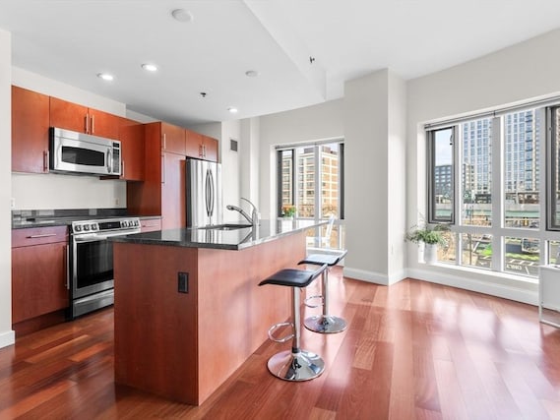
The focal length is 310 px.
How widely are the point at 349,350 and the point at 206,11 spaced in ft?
8.94

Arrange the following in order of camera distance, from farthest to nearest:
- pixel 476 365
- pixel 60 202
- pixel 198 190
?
pixel 198 190 → pixel 60 202 → pixel 476 365

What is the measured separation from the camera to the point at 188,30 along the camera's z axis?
253 cm

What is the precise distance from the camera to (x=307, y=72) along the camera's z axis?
3554 mm

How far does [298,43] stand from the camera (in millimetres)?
3311

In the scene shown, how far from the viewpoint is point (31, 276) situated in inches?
110

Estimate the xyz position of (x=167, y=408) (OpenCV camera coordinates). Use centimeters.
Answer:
(-61, 109, 174)

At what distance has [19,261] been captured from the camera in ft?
8.89

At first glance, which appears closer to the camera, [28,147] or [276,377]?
[276,377]

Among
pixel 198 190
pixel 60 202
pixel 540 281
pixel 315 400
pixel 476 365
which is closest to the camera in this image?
pixel 315 400

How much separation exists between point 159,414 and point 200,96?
3560 millimetres

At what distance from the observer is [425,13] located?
2918 millimetres

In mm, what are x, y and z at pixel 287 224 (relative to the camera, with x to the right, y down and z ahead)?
(78, 137, 2894)

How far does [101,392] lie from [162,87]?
3190 mm

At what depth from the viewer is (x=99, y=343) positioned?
101 inches

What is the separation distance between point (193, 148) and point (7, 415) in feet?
12.1

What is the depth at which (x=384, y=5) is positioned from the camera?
111 inches

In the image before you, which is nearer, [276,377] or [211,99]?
[276,377]

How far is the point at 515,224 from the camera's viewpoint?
12.0 feet

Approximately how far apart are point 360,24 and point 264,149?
3.37 meters

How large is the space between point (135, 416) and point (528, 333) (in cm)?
303

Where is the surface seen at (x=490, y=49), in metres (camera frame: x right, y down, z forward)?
(2.46, -1.87, 3.53)

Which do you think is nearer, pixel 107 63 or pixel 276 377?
pixel 276 377
